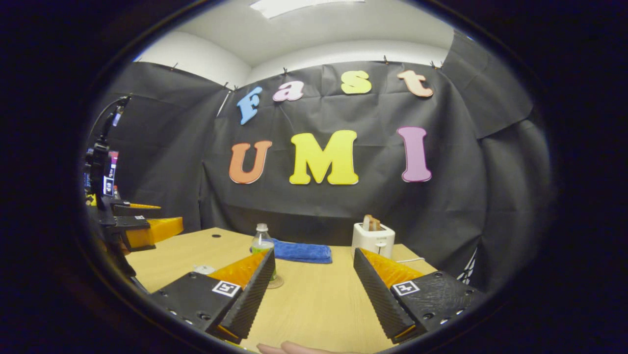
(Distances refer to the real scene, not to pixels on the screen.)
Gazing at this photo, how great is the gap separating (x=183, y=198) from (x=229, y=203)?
37.1 centimetres

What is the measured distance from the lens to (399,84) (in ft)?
2.273

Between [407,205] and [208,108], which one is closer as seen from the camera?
[407,205]

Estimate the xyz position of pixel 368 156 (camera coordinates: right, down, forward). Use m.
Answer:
(0.285, -0.199, 0.753)

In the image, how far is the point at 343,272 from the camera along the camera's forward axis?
48.0 cm

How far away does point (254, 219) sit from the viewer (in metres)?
0.940

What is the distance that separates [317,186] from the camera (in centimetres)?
83.0

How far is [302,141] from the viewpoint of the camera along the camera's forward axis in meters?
0.874

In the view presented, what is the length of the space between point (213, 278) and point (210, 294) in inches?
0.68

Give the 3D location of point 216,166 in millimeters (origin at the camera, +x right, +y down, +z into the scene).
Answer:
(-724, -217, 1073)

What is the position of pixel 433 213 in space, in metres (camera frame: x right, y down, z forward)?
(0.614, 0.124, 0.639)

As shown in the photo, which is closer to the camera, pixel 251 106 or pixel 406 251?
pixel 406 251

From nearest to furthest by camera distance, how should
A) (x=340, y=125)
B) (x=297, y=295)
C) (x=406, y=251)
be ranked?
(x=297, y=295) < (x=406, y=251) < (x=340, y=125)

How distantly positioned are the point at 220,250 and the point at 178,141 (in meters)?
0.948

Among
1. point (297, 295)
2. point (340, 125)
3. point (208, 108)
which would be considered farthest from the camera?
point (208, 108)

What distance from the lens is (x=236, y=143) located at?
1.062 m

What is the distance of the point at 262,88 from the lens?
1.065m

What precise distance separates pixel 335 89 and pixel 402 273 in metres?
1.107

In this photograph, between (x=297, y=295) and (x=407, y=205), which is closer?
(x=297, y=295)

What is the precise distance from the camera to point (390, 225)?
0.712 metres

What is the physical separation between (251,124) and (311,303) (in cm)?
121.4

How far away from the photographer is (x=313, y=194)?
0.834m

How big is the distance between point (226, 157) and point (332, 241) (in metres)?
0.978
